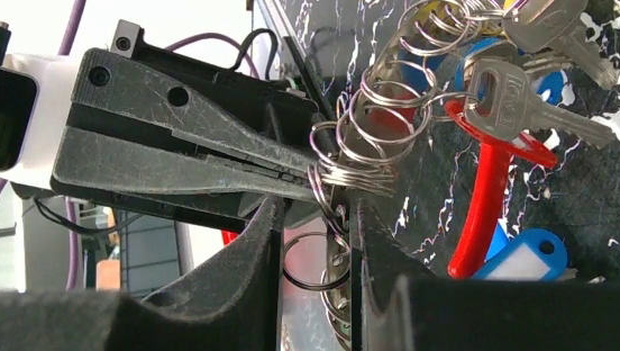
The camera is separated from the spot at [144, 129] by 193 millimetres.
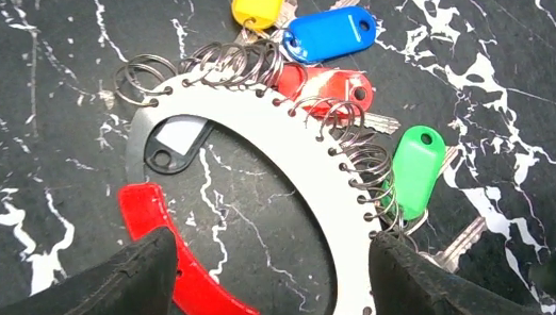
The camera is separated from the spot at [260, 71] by 214 millimetres.
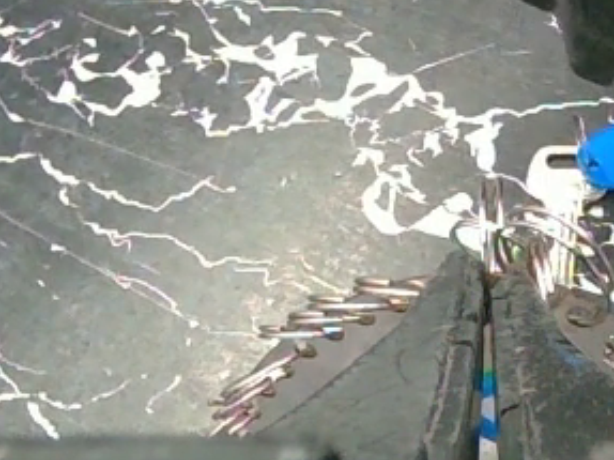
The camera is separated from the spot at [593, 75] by 209 millimetres.
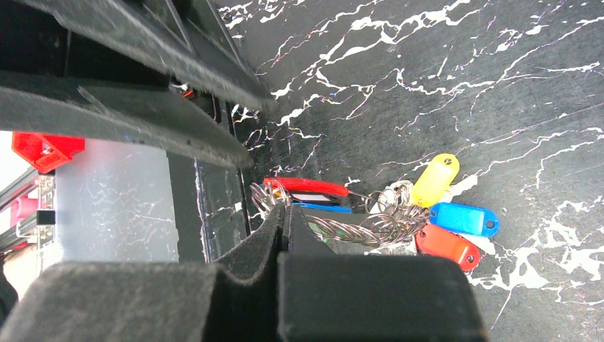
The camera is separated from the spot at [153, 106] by 141 millimetres.
